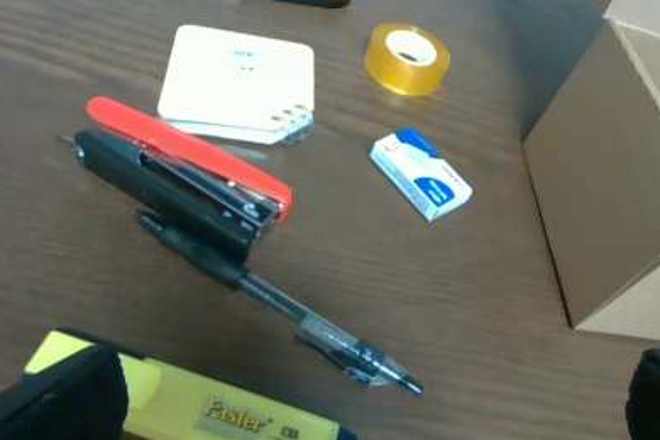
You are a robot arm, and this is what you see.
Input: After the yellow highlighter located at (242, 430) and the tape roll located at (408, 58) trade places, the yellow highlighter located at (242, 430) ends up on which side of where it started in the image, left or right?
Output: Right.
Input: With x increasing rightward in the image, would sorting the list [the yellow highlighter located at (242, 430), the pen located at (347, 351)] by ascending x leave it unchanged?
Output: Yes.
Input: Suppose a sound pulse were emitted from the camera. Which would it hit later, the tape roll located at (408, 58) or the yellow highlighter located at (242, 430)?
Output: The tape roll.
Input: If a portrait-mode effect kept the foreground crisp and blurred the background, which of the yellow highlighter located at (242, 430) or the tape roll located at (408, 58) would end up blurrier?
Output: The tape roll.
